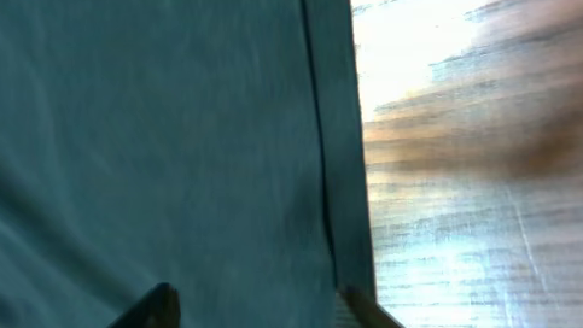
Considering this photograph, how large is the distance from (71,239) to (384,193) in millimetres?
191

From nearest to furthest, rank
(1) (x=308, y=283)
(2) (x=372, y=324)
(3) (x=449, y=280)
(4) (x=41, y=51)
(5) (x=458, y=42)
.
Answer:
(2) (x=372, y=324)
(5) (x=458, y=42)
(3) (x=449, y=280)
(1) (x=308, y=283)
(4) (x=41, y=51)

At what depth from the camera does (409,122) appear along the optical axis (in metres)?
0.112

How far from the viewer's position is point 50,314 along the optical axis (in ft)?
0.906

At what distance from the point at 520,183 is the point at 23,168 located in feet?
0.815

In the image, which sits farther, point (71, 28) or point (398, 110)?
point (71, 28)

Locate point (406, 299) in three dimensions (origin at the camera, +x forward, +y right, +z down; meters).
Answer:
(0.133, 0.038, 0.045)

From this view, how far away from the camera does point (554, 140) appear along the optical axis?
9.9 cm

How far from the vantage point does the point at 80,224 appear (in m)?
0.212

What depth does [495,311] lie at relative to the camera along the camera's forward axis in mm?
121

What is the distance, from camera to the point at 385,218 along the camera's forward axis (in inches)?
4.96

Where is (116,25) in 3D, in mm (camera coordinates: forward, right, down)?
(147, -69, -54)

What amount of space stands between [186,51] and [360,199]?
79 millimetres

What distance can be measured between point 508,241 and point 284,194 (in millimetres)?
69

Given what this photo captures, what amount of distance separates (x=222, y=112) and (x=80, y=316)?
20.4 cm

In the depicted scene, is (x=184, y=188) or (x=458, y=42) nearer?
(x=458, y=42)

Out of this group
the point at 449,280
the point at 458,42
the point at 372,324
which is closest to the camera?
the point at 372,324

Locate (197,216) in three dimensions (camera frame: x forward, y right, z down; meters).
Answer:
(0.165, -0.041, 0.022)

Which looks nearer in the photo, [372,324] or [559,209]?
[372,324]

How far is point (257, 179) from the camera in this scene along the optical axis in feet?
0.469

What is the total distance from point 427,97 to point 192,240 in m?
0.116

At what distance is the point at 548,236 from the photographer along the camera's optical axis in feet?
0.351

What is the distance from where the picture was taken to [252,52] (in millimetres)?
125
